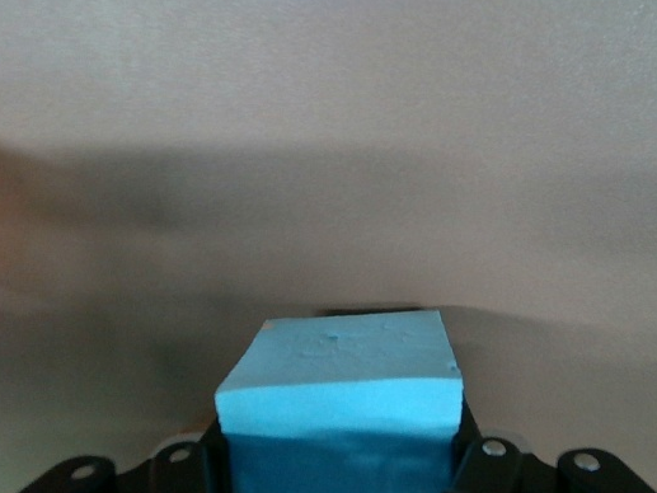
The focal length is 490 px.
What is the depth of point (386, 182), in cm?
18.2
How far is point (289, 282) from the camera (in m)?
0.198
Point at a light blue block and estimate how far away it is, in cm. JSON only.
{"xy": [338, 409], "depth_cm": 11.9}
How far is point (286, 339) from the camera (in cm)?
15.3
